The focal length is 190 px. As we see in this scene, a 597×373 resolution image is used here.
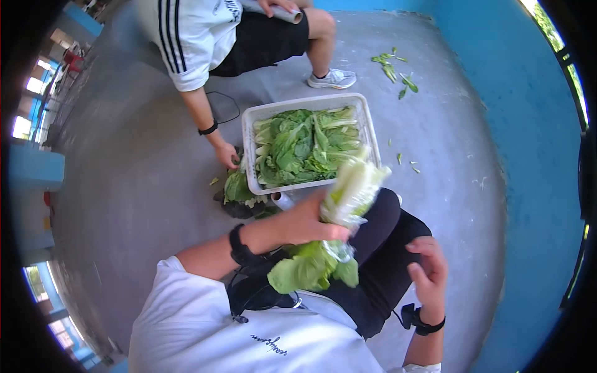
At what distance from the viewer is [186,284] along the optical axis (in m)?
0.230

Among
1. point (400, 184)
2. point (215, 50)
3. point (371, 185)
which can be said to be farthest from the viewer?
point (400, 184)

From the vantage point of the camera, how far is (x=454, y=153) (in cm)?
103.3

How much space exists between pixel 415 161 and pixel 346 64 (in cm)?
75.7

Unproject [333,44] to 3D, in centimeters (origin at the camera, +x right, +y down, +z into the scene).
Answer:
(13.3, -54.9, 65.0)

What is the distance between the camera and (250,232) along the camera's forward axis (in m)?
0.281

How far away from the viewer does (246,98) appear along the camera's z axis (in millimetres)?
903

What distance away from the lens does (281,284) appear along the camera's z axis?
28.2cm

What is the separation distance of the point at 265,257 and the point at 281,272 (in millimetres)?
42

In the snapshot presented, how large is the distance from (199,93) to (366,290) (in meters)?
0.733

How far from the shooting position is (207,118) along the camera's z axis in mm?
553

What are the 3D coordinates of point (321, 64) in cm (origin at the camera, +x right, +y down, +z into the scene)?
(9.5, -53.8, 80.4)

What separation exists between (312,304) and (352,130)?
73.1 centimetres

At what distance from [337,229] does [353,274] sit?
113 millimetres

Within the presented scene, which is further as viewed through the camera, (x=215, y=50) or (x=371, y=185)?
(x=215, y=50)

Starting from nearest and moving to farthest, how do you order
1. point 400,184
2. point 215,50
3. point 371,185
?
point 371,185
point 215,50
point 400,184

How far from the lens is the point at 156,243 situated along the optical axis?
1.029m

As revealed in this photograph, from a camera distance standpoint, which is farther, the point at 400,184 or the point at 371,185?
the point at 400,184

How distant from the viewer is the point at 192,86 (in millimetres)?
426

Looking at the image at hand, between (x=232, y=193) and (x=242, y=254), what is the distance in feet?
1.696

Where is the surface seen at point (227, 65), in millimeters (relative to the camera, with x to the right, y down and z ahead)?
(-267, -401, 571)

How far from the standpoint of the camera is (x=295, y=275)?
0.291 metres
